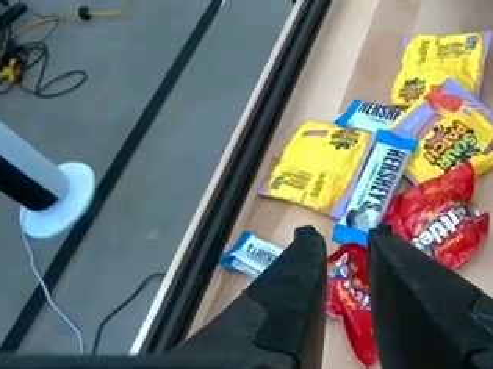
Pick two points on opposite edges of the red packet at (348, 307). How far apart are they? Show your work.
Actual span ≈ 6.7 cm
Opposite edges: (342, 246), (353, 353)
Span in pixels = √((353 − 342)² + (353 − 246)²) = 108 px
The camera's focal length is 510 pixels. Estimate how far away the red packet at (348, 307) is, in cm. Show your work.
Distance from the camera = focal length × actual span / span in pixels = 510 × 6.7 / 108 = 31.6 cm
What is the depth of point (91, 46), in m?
2.261
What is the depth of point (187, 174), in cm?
162.1
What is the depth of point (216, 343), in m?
0.060
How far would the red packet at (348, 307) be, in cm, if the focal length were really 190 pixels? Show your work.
Distance from the camera = focal length × actual span / span in pixels = 190 × 6.7 / 108 = 11.8 cm
